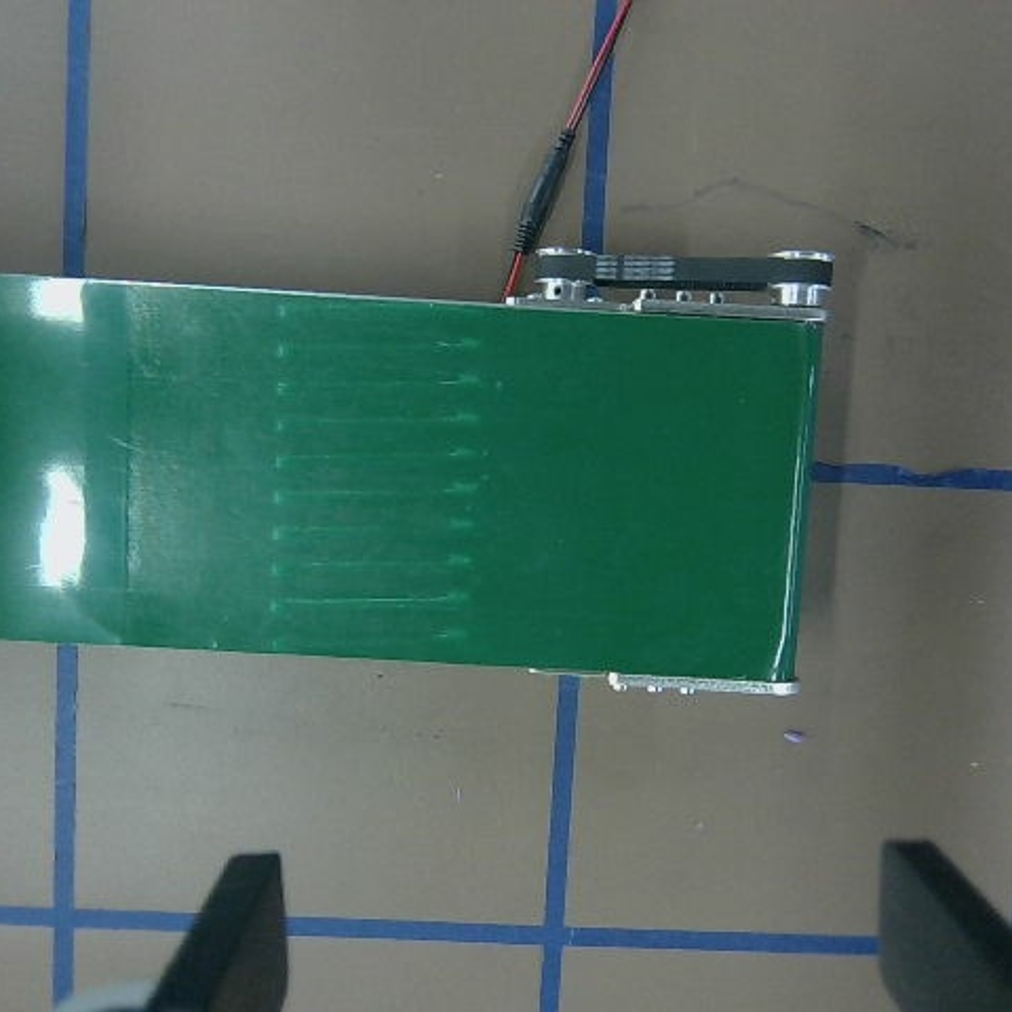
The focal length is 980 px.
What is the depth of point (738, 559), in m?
0.406
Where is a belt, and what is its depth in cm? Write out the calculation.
Location: (456, 485)
Edges: (304, 655), (323, 295)
Apparent size = sqrt((323 - 304)**2 + (655 - 295)**2) = 361 px
Actual size ~ 14.8 cm
Depth = focal length * actual size / apparent size = 980 * 14.8 / 361 = 40.2 cm
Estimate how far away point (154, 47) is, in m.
0.449
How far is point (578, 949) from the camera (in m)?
0.497
